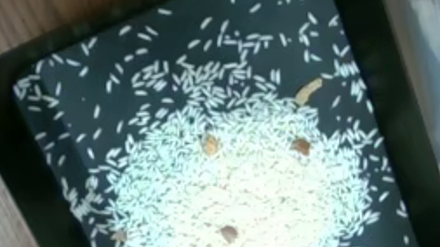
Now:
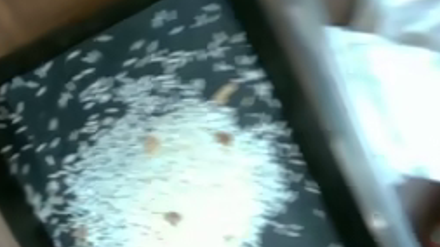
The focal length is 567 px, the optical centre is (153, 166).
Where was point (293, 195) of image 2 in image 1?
[373, 216]
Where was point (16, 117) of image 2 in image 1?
[53, 100]
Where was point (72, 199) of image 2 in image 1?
[113, 198]
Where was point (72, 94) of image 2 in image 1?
[120, 78]
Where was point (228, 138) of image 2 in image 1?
[305, 144]
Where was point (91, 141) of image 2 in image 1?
[139, 135]
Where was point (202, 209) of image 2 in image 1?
[265, 224]
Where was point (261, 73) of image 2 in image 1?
[354, 68]
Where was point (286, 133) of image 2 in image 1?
[375, 142]
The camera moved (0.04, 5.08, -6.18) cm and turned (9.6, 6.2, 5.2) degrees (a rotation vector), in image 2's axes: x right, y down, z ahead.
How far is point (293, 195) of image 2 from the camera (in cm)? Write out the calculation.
Same point in image 1: (373, 216)
Lens distortion: small
Corrected for the turn = (373, 216) rotated by (-9.6, -6.2, -5.2) degrees = (317, 293)
Disparity in y = 293 − 195 = 98 px
Pixels from centre = 293 − 166 = 127 px
Depth = (focal length × move down − pixels from centre × move ahead) / disparity = (567 × 5.08 − 127 × (-6.18)) / 98 = (2880.36 − (-784.86)) / 98 = 3665.22 / 98 = 37.4 cm
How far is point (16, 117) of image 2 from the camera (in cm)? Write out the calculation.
Same point in image 1: (53, 100)
Lens distortion: small
Corrected for the turn = (53, 100) rotated by (-9.6, -6.2, -5.2) degrees = (-13, 207)
Disparity in y = 207 − 117 = 90 px
Pixels from centre = 207 − 166 = 41 px
Depth = (focal length × move down − pixels from centre × move ahead) / disparity = (567 × 5.08 − 41 × (-6.18)) / 90 = (2880.36 − (-253.38)) / 90 = 3133.74 / 90 = 34.8 cm
